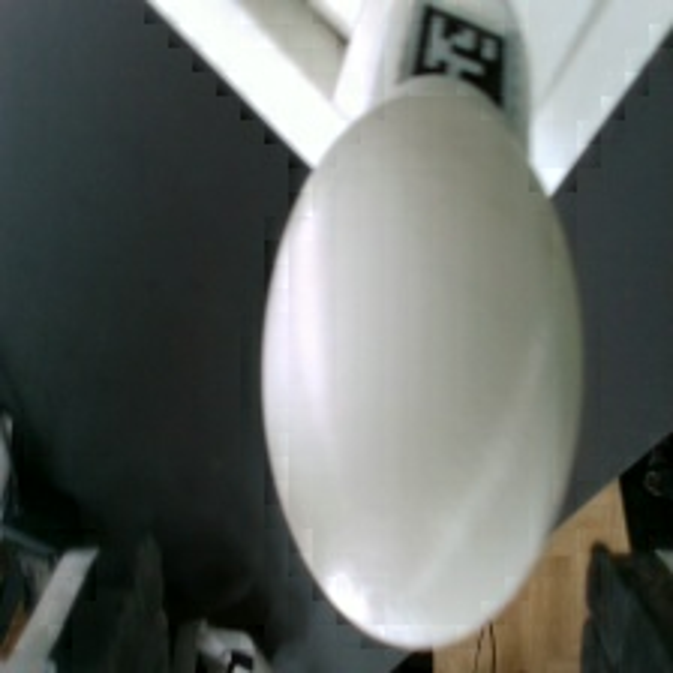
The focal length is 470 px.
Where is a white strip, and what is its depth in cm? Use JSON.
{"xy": [247, 46], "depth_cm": 18.7}
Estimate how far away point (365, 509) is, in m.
0.080
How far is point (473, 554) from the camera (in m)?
0.079
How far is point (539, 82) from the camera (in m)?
0.145
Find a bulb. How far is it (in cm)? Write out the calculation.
Location: (422, 350)
Edges: (262, 362), (581, 362)
Apparent size = 581 − 262 = 319 px
True size ≈ 5.8 cm
Depth = focal length × true size ÷ apparent size = 470 × 5.8 ÷ 319 = 8.5 cm
